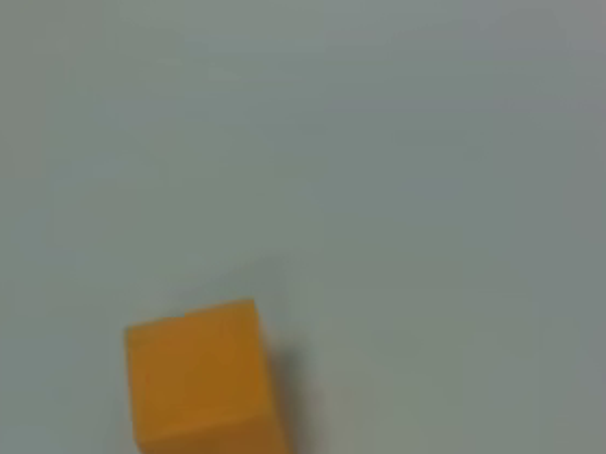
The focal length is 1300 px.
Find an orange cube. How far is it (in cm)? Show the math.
Location: (207, 396)
Edge pixels: (134, 421), (275, 385)
Apparent span = √((275 − 134)² + (421 − 385)²) = 146 px
Actual span ≈ 3.6 cm
Depth = focal length × actual span / apparent span = 1300 × 3.6 / 146 = 32.1 cm
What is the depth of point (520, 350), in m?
0.353
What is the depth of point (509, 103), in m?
0.407
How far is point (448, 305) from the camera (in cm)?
36.6
